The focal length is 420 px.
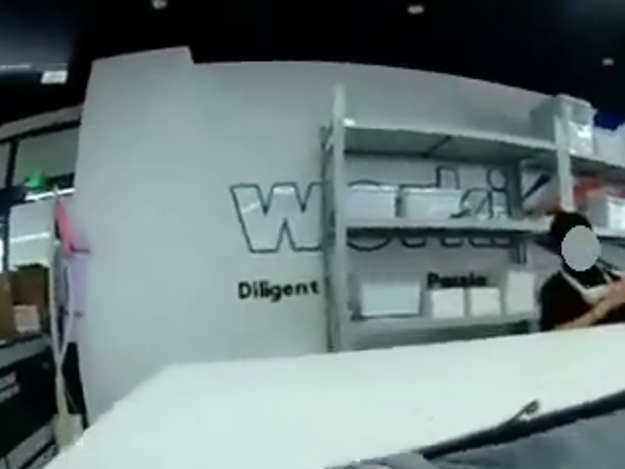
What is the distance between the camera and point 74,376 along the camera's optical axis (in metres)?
2.27

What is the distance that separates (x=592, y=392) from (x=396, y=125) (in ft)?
6.80

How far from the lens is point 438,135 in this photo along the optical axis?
245.3 centimetres

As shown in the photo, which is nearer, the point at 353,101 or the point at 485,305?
the point at 485,305

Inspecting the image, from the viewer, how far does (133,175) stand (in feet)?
8.55

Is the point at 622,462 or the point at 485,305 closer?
the point at 622,462

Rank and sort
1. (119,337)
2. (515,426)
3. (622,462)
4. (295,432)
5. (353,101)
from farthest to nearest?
1. (353,101)
2. (119,337)
3. (295,432)
4. (515,426)
5. (622,462)

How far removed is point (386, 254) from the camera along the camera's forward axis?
2.85 metres

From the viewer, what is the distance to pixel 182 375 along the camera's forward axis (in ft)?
2.89

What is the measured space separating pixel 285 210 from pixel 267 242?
0.24 meters

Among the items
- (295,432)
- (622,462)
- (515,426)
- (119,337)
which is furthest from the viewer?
(119,337)

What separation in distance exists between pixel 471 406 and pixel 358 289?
6.739 ft

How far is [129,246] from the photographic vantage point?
253.6cm

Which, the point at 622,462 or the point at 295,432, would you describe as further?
the point at 295,432

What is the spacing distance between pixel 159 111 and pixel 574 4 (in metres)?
2.84

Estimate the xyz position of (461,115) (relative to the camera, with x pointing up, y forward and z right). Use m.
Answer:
(0.976, 3.094, 1.120)

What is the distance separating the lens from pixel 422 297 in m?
2.59

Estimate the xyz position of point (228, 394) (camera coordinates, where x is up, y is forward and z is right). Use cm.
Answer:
(-26.7, 68.1, -15.4)

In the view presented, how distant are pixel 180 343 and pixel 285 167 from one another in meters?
1.33

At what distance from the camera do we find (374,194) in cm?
258.4

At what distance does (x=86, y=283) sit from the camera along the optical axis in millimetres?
2401

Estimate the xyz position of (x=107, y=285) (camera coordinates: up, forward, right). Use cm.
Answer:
(-25.7, 244.8, -132.0)

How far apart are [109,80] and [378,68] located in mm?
1988
